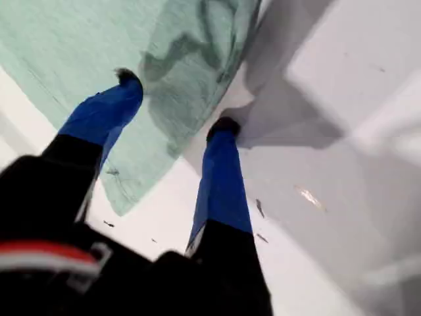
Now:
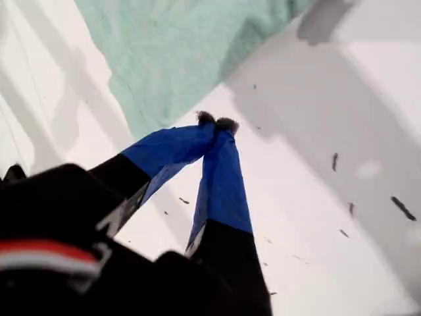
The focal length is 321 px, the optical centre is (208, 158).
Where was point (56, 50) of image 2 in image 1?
out of view
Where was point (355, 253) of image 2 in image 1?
[292, 269]
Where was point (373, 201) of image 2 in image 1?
[293, 208]
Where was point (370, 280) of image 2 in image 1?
[316, 299]
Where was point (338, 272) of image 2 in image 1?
[282, 293]
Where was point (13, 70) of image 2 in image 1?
out of view
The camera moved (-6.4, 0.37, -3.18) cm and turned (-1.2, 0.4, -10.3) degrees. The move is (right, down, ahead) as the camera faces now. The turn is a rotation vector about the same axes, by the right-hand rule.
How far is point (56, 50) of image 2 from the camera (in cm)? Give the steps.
Same point in image 1: out of view, so can't triangulate
Depth ~ 39.7 cm
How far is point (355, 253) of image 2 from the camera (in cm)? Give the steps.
Same point in image 1: (292, 269)
Lens distortion: small
Corrected for the turn = (292, 269) rotated by (1.2, -0.4, 10.3) degrees = (269, 274)
Shift in x = 269 - 355 = -86 px
Pixels from centre = 269 - 208 = 61 px
Depth = (focal length * move right - pixels from centre * move ahead) / shift = (321 * (-6.4) - 61 * (-3.18)) / (-86) = (-2054.4 - (-193.98)) / (-86) = -1860.42 / (-86) = 21.6 cm
